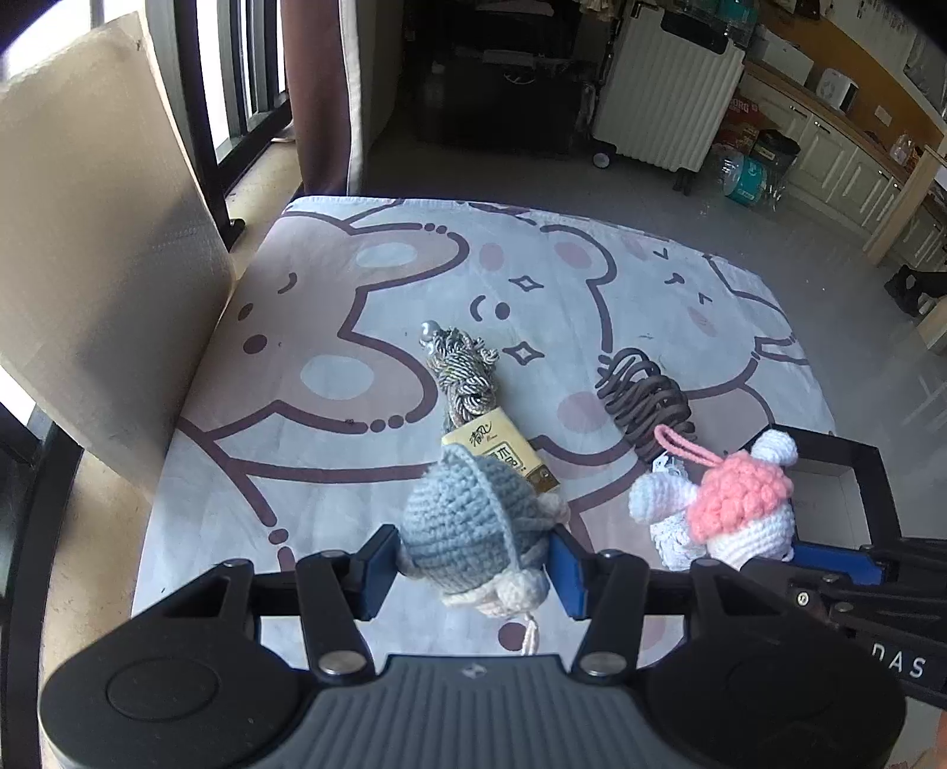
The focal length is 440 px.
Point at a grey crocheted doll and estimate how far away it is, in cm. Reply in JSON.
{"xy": [467, 521], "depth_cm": 12.3}
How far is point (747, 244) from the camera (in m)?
1.00
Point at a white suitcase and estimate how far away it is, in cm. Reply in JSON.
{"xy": [669, 89], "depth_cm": 82.6}
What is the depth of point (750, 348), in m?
0.47
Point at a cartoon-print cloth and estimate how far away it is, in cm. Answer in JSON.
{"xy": [354, 367], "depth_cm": 37.3}
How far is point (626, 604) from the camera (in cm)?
7.6
